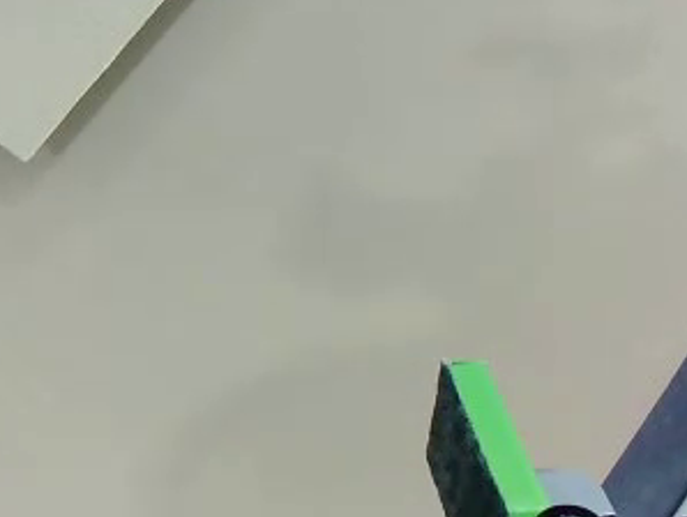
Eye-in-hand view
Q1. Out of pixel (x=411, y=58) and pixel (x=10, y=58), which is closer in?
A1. Pixel (x=10, y=58).

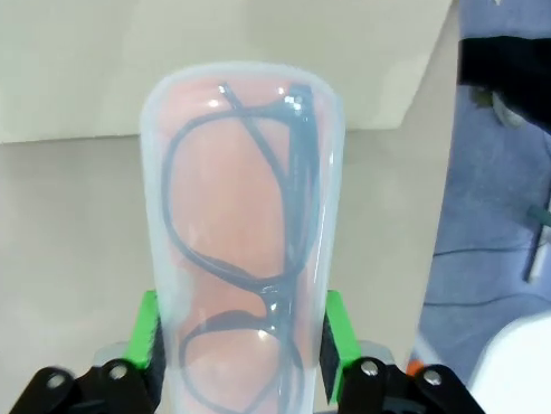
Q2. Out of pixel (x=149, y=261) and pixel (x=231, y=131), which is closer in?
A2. Pixel (x=231, y=131).

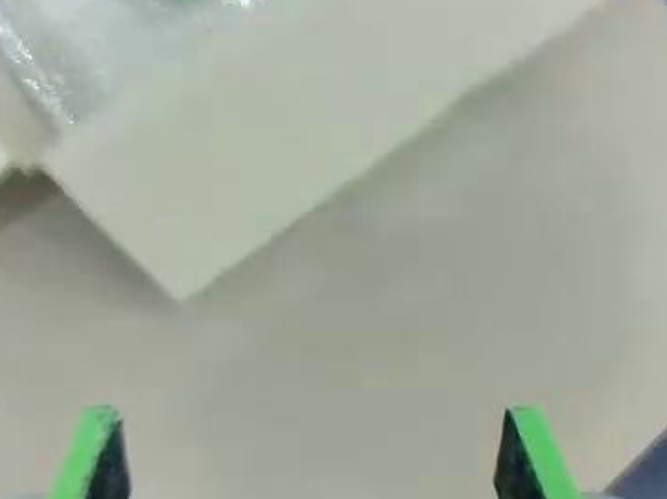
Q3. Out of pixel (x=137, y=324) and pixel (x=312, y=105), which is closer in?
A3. Pixel (x=312, y=105).

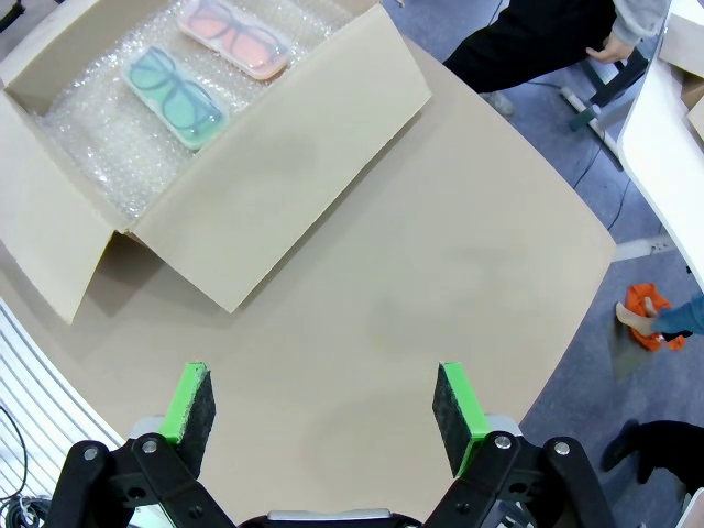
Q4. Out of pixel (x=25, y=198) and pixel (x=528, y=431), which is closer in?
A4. Pixel (x=25, y=198).

